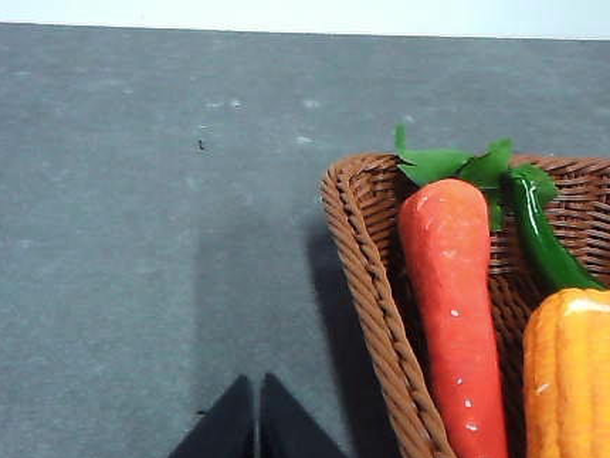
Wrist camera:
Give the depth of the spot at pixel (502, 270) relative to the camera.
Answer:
13.6 inches
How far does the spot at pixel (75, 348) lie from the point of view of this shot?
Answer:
11.3 inches
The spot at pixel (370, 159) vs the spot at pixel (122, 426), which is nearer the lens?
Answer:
The spot at pixel (122, 426)
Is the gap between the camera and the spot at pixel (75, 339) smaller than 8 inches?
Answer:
No
